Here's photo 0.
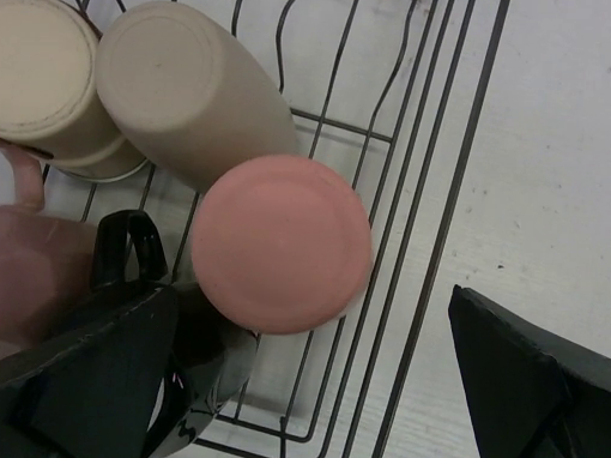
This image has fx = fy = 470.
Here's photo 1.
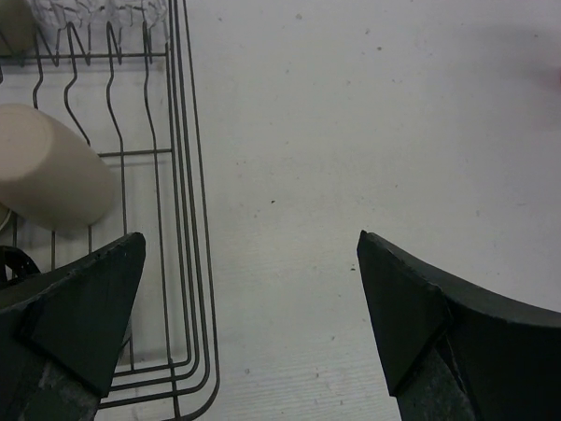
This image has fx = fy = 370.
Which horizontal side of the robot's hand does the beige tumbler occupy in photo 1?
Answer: left
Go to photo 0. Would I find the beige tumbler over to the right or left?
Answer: left
